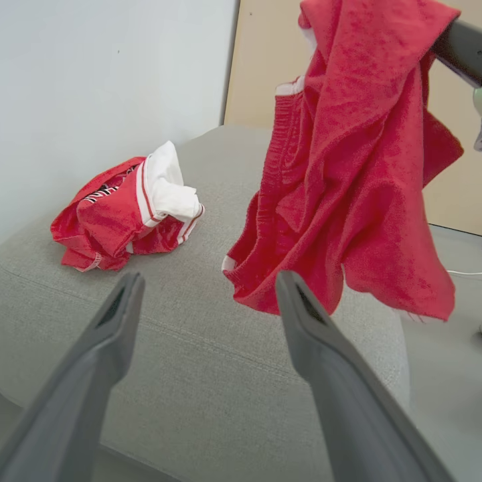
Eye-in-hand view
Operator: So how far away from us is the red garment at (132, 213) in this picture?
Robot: 0.372 metres
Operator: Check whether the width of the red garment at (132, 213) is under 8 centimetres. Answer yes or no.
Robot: no
